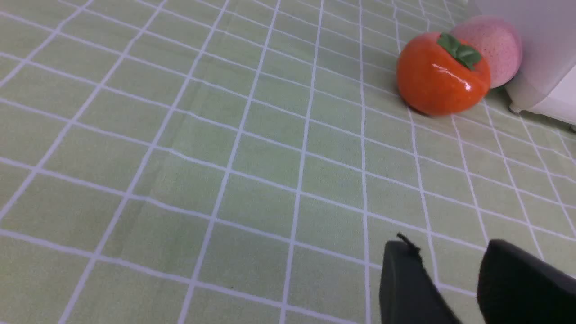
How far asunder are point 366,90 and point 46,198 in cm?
25.8

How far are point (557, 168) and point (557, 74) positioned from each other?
3.40 inches

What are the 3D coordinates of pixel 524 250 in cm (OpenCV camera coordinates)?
(16.4, 5.9, 28.5)

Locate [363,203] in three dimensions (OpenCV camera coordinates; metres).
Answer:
(0.048, 0.023, 0.264)

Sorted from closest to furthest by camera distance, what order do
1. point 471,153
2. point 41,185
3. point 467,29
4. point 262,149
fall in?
point 41,185
point 262,149
point 471,153
point 467,29

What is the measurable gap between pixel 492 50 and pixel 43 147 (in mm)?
371

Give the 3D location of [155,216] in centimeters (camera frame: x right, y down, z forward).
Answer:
(-6.8, 2.5, 20.6)

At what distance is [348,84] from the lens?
0.352 meters

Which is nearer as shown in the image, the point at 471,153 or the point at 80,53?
the point at 80,53

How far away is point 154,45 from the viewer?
0.297 meters

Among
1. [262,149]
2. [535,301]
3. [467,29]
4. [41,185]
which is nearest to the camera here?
[535,301]

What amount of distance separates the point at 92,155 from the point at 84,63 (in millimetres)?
78

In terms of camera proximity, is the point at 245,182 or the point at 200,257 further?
the point at 245,182

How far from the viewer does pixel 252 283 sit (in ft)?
0.657

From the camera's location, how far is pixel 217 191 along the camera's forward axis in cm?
23.0

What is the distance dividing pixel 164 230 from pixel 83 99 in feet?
0.330

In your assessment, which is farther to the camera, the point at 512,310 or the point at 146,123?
the point at 146,123

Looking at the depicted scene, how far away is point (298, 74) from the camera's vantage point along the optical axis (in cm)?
33.7

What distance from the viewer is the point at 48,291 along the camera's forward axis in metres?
0.167

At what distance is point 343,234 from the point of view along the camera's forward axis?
0.240 metres

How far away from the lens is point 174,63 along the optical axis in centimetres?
29.2

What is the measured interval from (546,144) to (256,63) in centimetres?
29.8

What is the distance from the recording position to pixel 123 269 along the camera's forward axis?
18.3 cm
